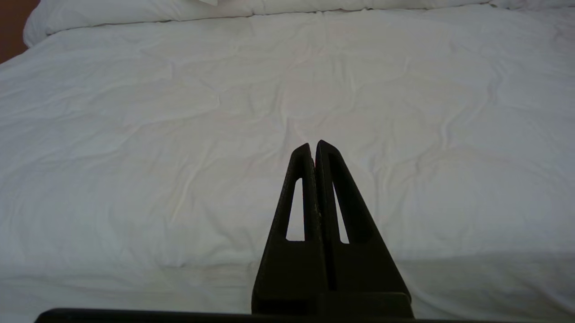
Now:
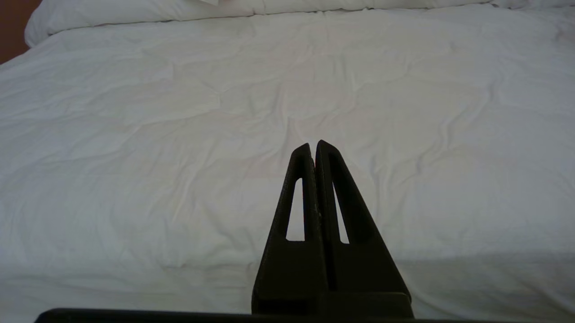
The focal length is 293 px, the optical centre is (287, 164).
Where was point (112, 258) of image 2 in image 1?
[112, 258]
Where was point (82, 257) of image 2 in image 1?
[81, 257]
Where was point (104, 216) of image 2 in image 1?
[103, 216]
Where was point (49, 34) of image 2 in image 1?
[48, 34]
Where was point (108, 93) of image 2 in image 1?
[107, 93]
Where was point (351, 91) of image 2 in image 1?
[350, 91]
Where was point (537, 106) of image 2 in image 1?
[535, 106]
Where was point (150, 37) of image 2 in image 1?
[149, 37]
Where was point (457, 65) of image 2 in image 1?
[456, 65]
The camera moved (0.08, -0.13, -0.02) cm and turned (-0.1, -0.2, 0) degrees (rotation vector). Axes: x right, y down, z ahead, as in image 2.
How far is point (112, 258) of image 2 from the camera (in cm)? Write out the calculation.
Same point in image 1: (112, 258)
Lens distortion: small
With the camera's turn undone = (112, 258) rotated by (0.1, 0.2, 0) degrees = (113, 257)
Disparity in x = 113 - 112 = 1 px, too small to triangulate
Depth ≈ 40.5 cm
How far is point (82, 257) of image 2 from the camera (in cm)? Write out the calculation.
Same point in image 1: (81, 257)
Lens distortion: small
With the camera's turn undone = (81, 257) rotated by (0.1, 0.2, 0) degrees = (83, 256)
Disparity in x = 83 - 82 = 1 px, too small to triangulate
Depth ≈ 40.7 cm
